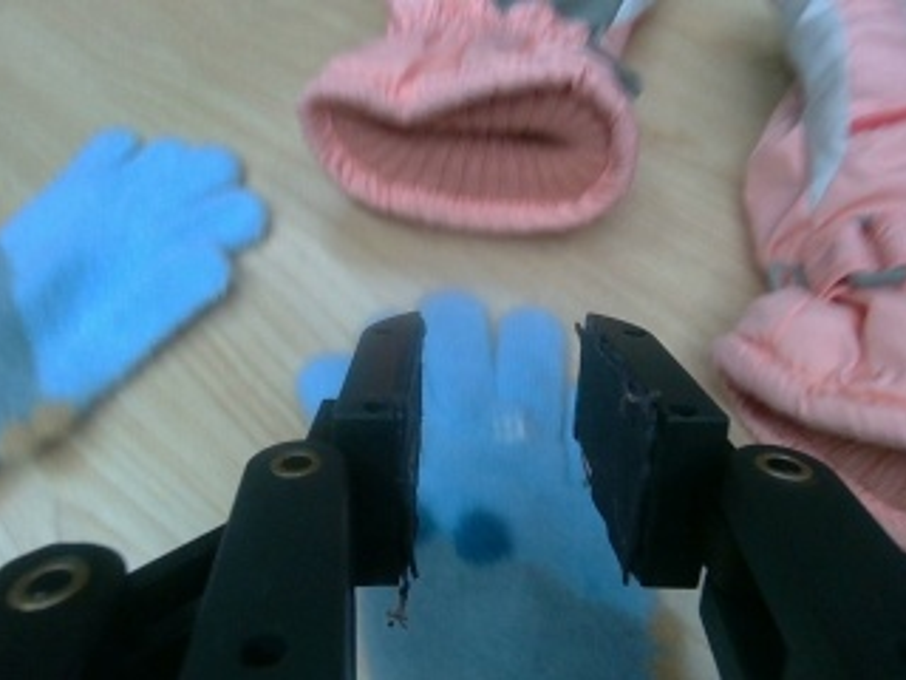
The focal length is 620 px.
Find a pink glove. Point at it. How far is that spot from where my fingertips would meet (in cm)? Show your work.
Where the fingertips would meet: at (488, 386), depth ≈ 11.2 cm
Pink glove: at (468, 120), depth ≈ 17.1 cm
Forward = object depth − fingertip depth = 17.1 − 11.2 = 5.9 cm
Right of the fingertips ≈ -0.1 cm
Down from the fingertips ≈ -7.0 cm
Straight-line distance = √(forward² + right² + down²) = √(5.9² + (-0.1)² + (-7.0)²) = 9.2 cm
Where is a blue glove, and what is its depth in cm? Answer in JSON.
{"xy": [522, 607], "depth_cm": 13.5}
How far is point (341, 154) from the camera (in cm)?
18.9
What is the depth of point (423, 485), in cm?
15.1
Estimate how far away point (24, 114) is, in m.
0.228
